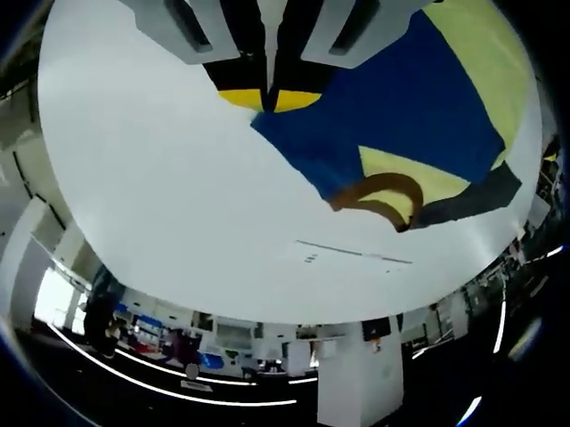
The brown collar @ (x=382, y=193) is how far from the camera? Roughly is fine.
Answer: Approx. 177 mm
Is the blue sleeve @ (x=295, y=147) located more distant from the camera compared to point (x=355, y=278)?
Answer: Nope
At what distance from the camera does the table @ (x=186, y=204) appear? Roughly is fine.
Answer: Approx. 199 mm
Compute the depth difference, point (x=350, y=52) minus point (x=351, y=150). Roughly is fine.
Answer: Approx. -98 mm
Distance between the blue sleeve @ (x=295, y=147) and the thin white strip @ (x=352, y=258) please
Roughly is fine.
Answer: Approx. 222 mm
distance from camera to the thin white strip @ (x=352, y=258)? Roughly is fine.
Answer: Approx. 279 mm
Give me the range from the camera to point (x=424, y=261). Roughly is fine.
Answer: Approx. 322 mm
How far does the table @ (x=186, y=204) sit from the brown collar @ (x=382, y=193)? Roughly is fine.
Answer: Approx. 216 mm
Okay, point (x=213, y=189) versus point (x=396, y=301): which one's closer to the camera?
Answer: Point (x=213, y=189)
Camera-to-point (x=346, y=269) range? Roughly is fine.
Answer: Approx. 306 mm
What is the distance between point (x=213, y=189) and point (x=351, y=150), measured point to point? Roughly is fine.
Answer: Approx. 135 mm
